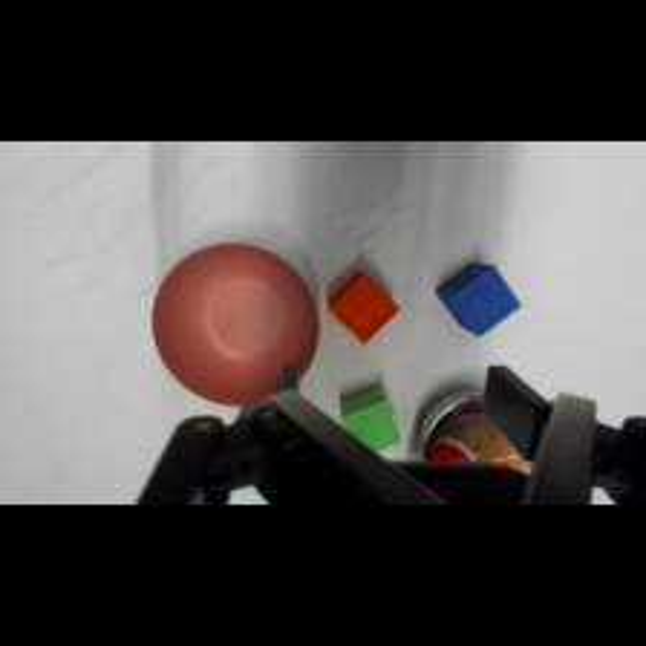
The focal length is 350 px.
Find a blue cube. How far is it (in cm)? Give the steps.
Pixel: (477, 298)
Endpoints: (453, 316), (503, 278)
Span in pixels = sqrt((503 - 453)^2 + (316 - 278)^2) = 63 px
Physical span ≈ 6.3 cm
Depth = focal length * physical span / span in pixels = 350 * 6.3 / 63 = 35.0 cm
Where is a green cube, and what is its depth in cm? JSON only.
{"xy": [370, 413], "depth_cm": 39.9}
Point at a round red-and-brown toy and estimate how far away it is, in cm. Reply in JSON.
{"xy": [459, 434], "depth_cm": 39.1}
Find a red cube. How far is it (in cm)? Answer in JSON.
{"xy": [364, 307], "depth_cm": 36.9}
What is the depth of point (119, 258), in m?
0.40
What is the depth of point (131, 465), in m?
0.45
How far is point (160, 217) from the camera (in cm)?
39.0
